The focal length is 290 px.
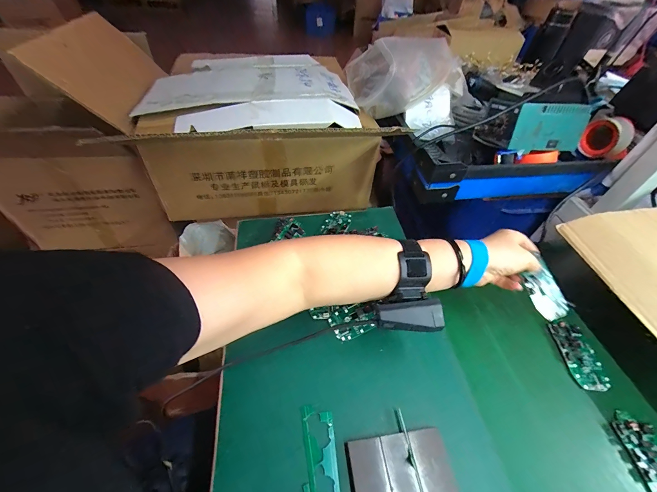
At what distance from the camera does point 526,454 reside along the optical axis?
319 mm

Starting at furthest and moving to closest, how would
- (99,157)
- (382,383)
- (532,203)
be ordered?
(532,203)
(99,157)
(382,383)

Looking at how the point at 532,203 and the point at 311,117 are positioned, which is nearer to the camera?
the point at 311,117

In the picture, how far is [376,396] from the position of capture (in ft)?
1.138

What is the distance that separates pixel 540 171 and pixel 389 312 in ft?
1.543

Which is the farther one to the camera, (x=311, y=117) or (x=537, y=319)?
(x=311, y=117)

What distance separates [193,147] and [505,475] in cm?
66.0

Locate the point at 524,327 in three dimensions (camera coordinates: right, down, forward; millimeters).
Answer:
(283, 117, 416)

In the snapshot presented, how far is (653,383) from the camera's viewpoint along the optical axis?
1.411 ft

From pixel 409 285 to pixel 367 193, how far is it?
0.456 m

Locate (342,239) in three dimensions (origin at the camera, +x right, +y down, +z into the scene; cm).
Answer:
(1.5, -0.7, 30.9)

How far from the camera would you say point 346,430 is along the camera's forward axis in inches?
12.61

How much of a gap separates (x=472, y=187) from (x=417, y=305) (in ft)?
1.180

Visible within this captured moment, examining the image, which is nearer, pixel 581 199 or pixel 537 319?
pixel 537 319

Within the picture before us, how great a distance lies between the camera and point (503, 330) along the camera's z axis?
1.349ft

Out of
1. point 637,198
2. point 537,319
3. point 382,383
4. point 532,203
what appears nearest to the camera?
point 382,383

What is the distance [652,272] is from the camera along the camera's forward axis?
38.1 cm

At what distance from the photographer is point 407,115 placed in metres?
0.619

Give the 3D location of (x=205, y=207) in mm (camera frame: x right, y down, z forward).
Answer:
(-284, -90, 665)

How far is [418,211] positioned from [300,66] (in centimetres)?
44.5

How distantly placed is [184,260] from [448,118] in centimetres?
58.7

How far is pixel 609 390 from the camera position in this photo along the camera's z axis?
36.4 cm

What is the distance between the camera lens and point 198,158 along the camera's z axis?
1.860 feet
